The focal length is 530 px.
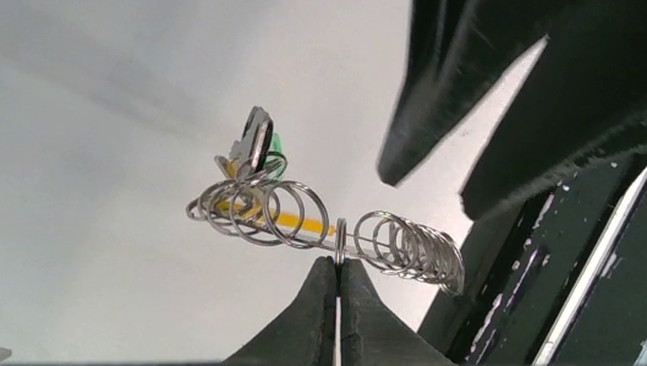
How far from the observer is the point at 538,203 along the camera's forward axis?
36.9 centimetres

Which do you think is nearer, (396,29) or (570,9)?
(570,9)

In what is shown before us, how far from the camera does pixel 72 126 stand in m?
0.356

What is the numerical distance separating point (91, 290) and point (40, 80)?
0.143 meters

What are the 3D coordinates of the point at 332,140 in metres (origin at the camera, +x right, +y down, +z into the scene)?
(0.006, -0.029, 0.361)

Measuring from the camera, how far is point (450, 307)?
0.375 meters

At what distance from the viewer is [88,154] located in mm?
358

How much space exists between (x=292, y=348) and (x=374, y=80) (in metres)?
0.295

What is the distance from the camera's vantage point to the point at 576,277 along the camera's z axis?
0.369 metres

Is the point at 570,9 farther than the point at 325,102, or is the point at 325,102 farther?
the point at 325,102

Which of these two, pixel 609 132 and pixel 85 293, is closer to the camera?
pixel 609 132

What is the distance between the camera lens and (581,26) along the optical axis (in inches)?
4.88

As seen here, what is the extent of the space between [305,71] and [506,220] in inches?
6.95

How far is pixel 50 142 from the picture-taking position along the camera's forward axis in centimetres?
35.7

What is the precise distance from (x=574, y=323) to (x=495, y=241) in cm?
8.3

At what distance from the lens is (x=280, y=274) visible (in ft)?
1.200

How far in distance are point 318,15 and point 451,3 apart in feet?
0.809

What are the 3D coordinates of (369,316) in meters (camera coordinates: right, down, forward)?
(0.009, 0.025, 0.097)

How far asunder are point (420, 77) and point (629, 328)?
0.336 meters

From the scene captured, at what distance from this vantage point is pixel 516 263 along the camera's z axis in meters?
0.368

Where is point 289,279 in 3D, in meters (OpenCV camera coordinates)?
(-0.023, 0.067, 0.366)
